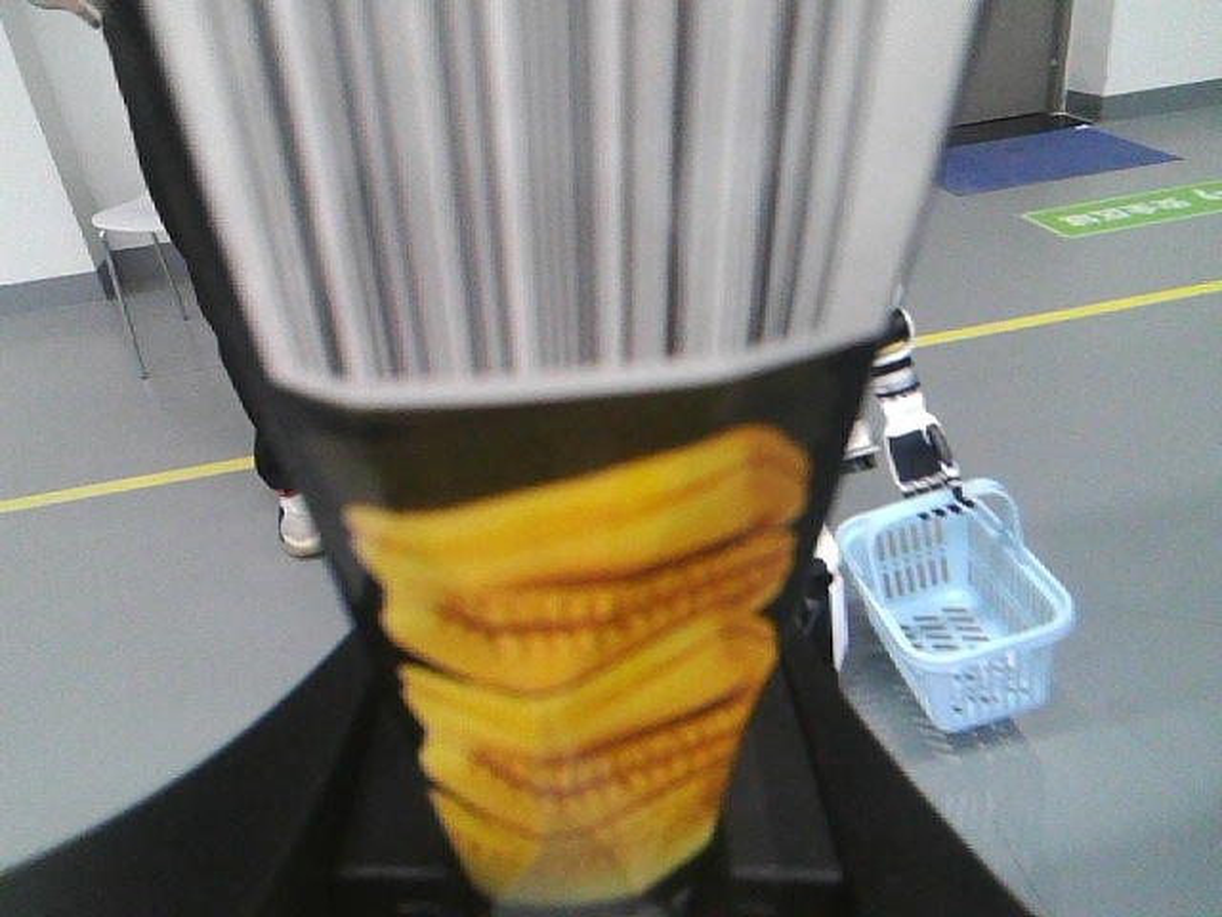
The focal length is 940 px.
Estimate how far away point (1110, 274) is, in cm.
267.2
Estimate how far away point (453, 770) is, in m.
0.081
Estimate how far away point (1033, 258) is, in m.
2.838
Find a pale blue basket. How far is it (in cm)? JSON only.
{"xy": [969, 612], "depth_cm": 146.7}
